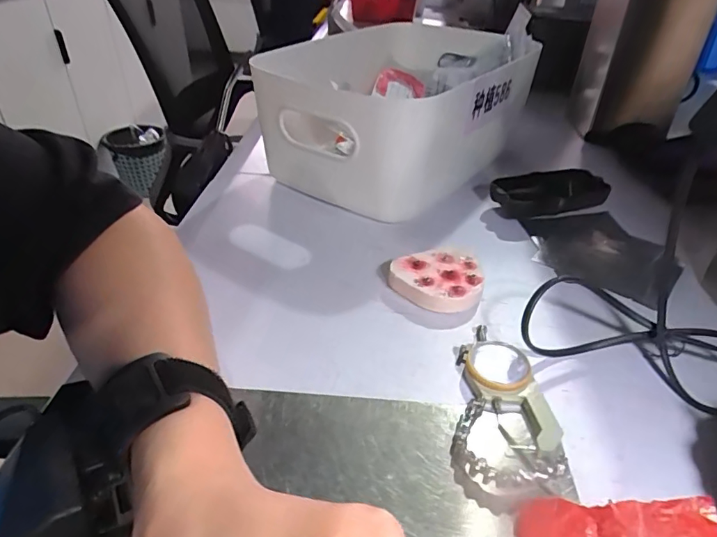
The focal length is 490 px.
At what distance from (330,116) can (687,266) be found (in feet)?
1.045

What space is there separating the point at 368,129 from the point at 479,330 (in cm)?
18.3

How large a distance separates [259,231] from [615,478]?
1.043 ft

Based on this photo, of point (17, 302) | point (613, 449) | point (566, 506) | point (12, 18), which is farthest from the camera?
point (12, 18)

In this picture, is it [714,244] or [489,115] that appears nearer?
[714,244]

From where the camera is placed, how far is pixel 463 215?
0.474 m

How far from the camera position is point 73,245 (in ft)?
0.912

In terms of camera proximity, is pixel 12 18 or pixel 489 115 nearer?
pixel 489 115

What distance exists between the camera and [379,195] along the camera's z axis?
1.436 ft

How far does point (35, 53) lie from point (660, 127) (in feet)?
6.986

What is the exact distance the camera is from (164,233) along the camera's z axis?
0.316m

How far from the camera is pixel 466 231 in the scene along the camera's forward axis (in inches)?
17.85

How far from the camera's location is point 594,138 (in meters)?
0.637

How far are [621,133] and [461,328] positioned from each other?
0.424m

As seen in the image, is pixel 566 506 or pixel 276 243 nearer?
pixel 566 506

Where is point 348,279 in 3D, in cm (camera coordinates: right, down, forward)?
(-0.8, 0.9, 38.7)

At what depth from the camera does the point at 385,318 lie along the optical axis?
13.80 inches

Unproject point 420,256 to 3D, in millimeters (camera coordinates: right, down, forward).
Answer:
(49, -10, 382)

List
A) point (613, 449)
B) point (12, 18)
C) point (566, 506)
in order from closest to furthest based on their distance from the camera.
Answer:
point (566, 506), point (613, 449), point (12, 18)

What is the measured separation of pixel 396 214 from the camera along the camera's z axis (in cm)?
44.8

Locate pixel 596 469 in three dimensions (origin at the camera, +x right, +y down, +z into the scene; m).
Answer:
(0.127, 0.108, 0.260)

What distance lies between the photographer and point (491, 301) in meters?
0.367

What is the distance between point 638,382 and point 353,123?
0.912 feet
